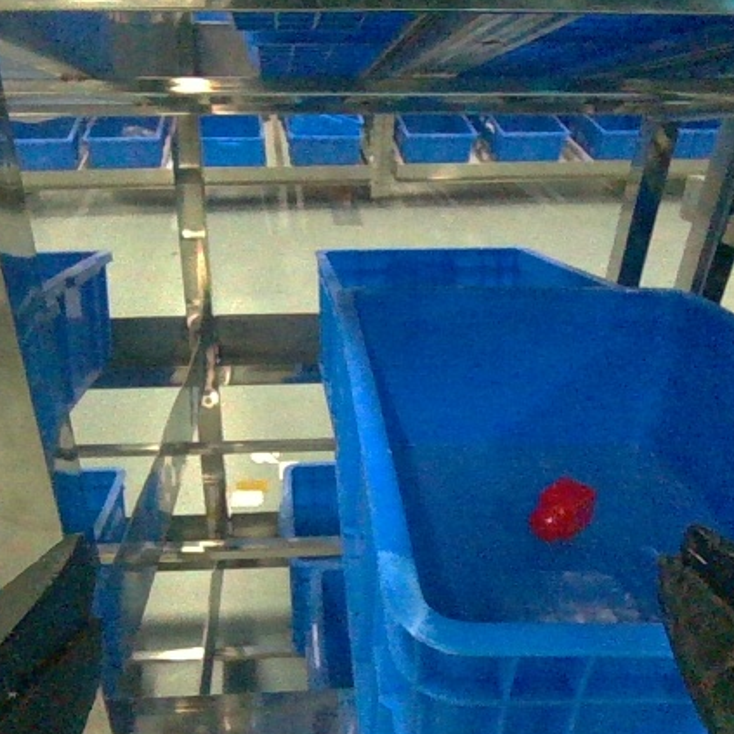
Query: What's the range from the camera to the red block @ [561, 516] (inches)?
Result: roughly 21.9 inches
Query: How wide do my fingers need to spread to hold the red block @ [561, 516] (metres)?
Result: roughly 0.046 metres
